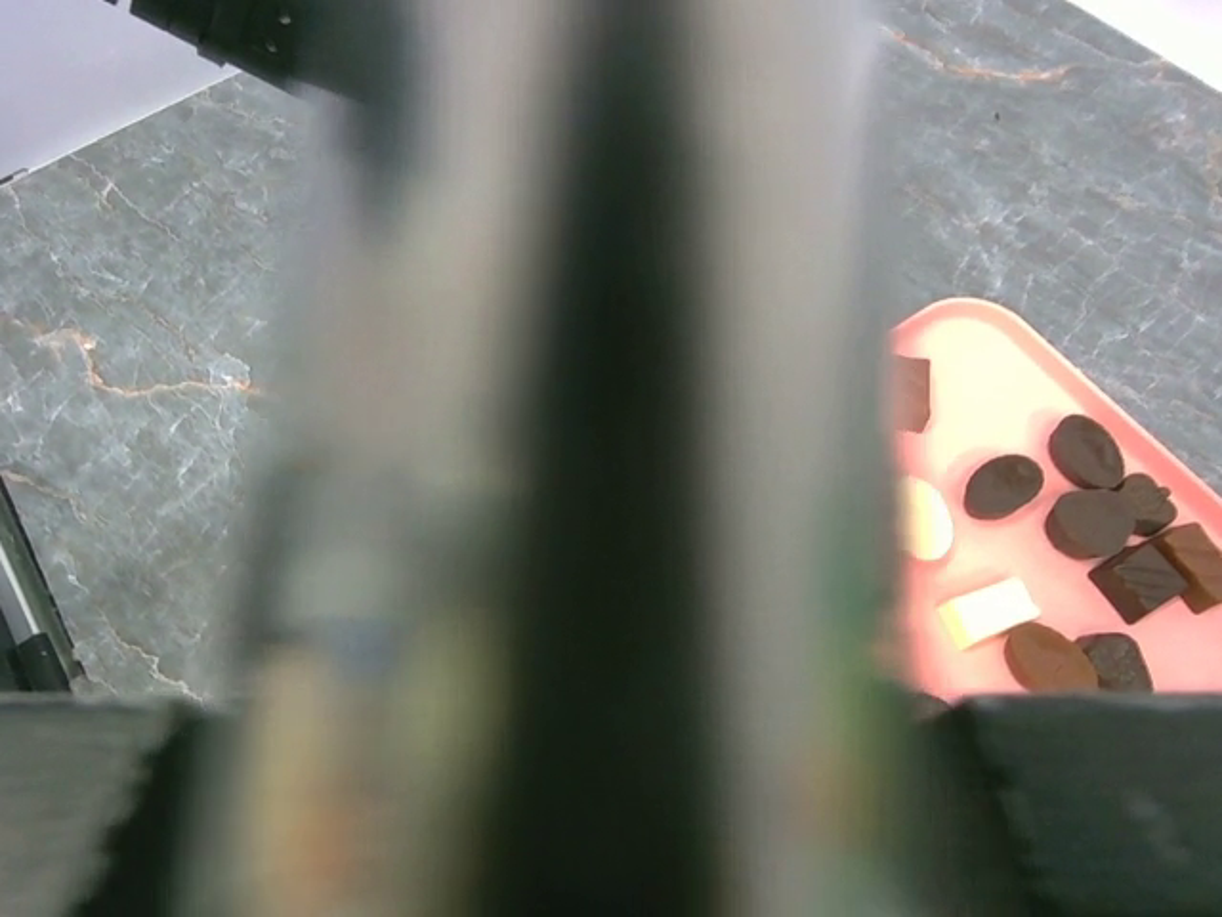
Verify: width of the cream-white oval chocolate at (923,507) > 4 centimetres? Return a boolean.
False
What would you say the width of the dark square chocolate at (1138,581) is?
~2.9 centimetres
